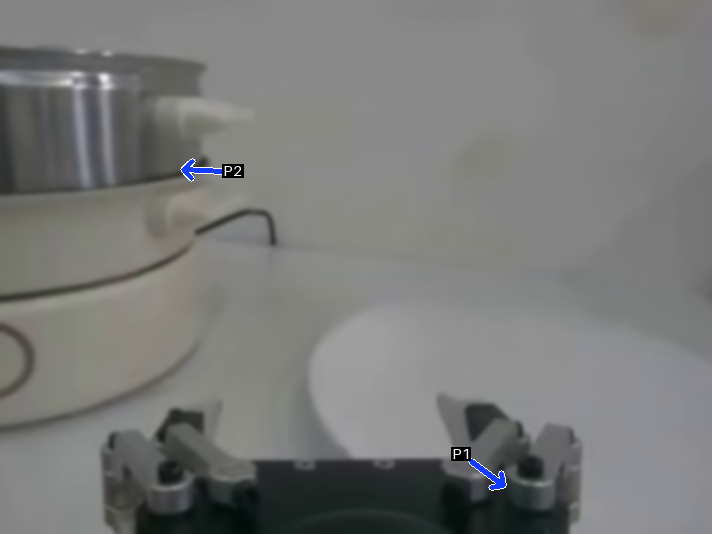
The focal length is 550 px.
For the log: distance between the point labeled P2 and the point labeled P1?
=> ~29.1 centimetres.
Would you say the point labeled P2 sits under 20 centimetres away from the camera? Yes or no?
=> No.
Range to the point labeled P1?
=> ~15.4 centimetres.
